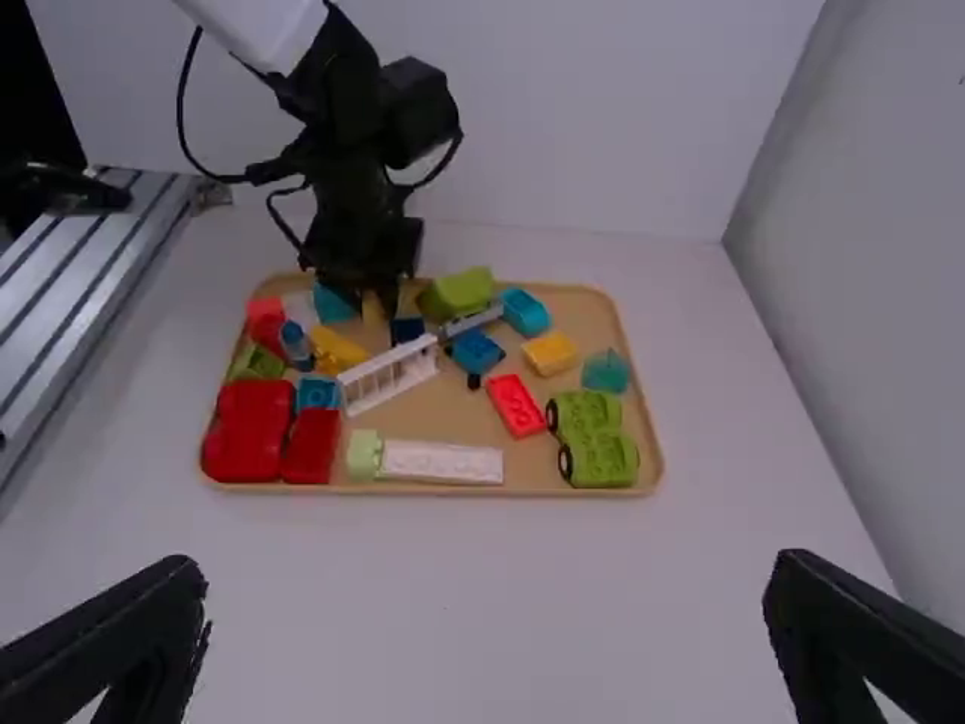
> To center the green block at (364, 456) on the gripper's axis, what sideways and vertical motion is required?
Move the gripper 9.3 centimeters left and 18.3 centimeters down.
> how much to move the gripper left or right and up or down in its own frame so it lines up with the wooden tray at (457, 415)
Go 2.6 centimeters left and 19.3 centimeters down.
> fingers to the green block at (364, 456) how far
36.7 centimeters, roughly.
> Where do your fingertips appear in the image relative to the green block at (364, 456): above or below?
In the image, the fingertips are below the green block at (364, 456).
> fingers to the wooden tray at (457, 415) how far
42.9 centimeters, roughly.
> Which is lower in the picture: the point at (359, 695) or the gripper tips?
The point at (359, 695) is lower in the picture.
